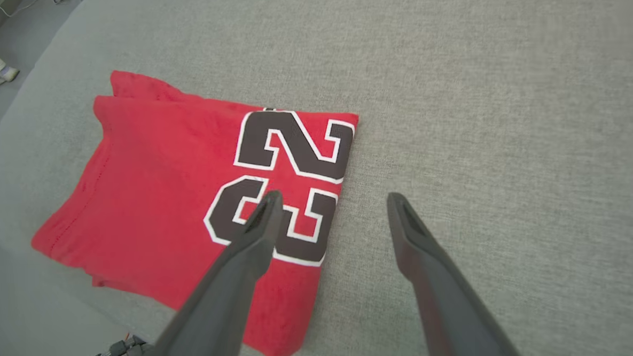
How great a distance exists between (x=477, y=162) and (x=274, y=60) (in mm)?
176

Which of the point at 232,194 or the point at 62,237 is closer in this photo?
the point at 232,194

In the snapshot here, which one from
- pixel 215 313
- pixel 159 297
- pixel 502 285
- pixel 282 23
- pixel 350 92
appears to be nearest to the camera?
pixel 215 313

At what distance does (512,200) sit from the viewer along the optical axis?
0.14 meters

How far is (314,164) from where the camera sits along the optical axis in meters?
0.16

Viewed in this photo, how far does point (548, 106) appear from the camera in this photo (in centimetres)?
14.5

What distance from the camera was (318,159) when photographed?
0.16 m

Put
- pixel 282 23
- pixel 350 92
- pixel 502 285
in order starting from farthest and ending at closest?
pixel 282 23 → pixel 350 92 → pixel 502 285

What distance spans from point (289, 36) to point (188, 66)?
0.359 feet

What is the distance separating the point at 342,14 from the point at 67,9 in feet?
7.79

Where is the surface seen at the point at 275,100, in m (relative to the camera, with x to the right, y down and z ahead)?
(-0.033, -0.062, 0.210)

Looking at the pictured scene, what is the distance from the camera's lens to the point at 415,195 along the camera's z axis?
15.7cm

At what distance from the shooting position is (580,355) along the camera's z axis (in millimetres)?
115

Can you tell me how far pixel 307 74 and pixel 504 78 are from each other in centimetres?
13.6

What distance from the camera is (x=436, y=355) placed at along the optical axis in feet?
0.21

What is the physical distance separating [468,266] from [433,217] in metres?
0.03

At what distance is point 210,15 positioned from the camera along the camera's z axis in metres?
0.28

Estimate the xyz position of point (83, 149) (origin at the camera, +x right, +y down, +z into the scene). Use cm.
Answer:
(-25.9, -3.1, 29.0)

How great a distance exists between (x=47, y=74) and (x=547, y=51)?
2.009ft

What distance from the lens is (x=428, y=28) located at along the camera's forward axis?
0.19 m

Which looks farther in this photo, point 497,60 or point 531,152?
point 497,60

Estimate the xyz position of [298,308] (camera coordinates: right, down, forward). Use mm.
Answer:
(-10, 72, 146)

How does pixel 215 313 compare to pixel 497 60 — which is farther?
pixel 497 60
